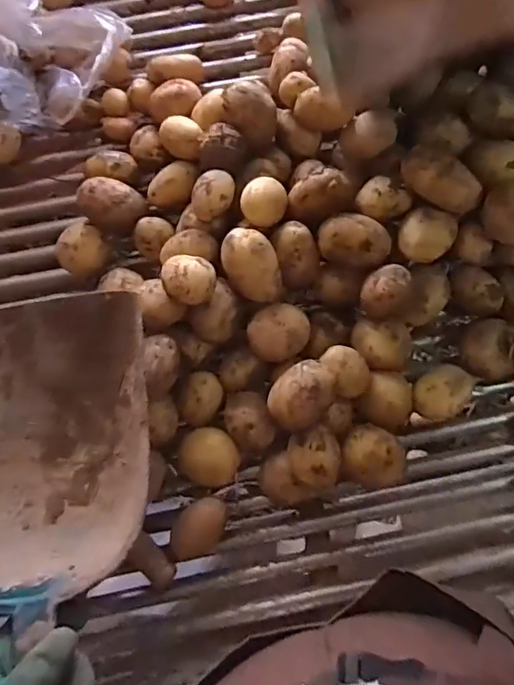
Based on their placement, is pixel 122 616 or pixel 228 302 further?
pixel 122 616

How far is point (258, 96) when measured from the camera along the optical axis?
51.7 centimetres

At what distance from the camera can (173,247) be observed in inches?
20.33

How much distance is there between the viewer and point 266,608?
0.553 meters

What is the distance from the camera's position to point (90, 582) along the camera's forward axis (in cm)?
43.3

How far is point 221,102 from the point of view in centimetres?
53.6

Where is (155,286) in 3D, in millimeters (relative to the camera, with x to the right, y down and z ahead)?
(-100, -59, 518)

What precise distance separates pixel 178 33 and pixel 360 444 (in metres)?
0.575

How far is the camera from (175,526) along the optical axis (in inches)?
21.33

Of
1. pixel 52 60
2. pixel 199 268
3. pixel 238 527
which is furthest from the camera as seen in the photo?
pixel 52 60

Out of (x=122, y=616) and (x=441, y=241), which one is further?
(x=122, y=616)

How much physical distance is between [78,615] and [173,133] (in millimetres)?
449

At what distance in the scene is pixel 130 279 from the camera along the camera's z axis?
1.840 feet

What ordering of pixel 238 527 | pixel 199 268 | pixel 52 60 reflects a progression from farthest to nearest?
pixel 52 60 → pixel 238 527 → pixel 199 268

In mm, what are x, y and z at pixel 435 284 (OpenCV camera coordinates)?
(189, -63, 534)

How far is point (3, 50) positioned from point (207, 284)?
384mm

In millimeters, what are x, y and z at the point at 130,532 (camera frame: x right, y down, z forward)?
(-96, 141, 440)

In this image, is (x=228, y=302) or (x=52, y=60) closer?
(x=228, y=302)

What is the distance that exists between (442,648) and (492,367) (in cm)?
24.5

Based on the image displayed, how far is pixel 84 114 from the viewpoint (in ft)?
1.980

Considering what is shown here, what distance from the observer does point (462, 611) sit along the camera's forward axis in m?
0.420

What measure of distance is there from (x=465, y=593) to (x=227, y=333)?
0.332 meters

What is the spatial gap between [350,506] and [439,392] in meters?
0.160
